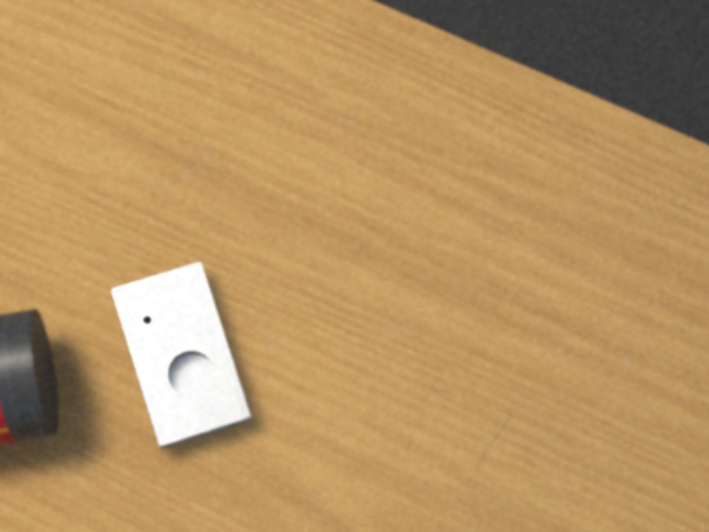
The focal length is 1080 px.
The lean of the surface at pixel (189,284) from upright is 90°.
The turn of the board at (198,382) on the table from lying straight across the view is 71°.
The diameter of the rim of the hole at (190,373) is 2.0 centimeters.
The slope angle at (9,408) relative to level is 38°.
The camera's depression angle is 75°.
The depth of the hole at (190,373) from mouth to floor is 1.0 centimeters.
